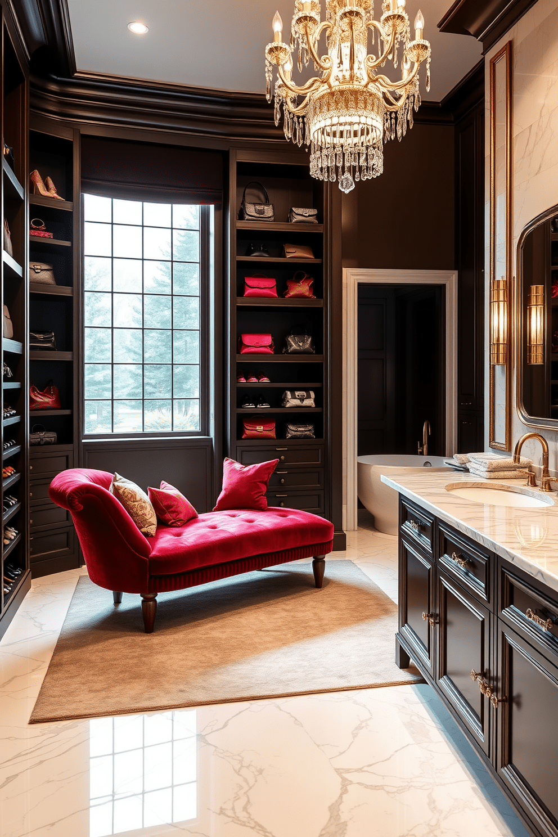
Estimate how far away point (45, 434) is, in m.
4.527
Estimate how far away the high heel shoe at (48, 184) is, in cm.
442.2
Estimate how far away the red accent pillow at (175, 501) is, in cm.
391.2
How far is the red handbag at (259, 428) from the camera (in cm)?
512.5
